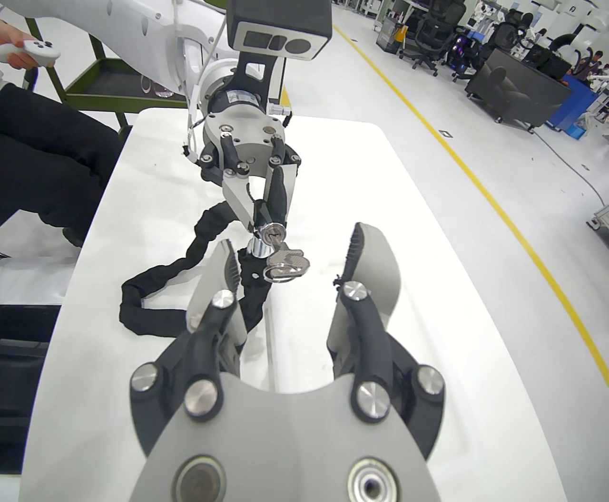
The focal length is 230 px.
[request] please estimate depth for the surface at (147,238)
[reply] 33.1 centimeters, roughly.
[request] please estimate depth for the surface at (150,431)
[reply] 5.8 centimeters, roughly.
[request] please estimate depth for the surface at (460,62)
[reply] 350.9 centimeters, roughly.
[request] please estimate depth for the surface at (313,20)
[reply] 14.4 centimeters, roughly.
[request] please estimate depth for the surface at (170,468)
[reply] 4.8 centimeters, roughly.
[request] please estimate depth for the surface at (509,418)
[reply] 26.5 centimeters, roughly.
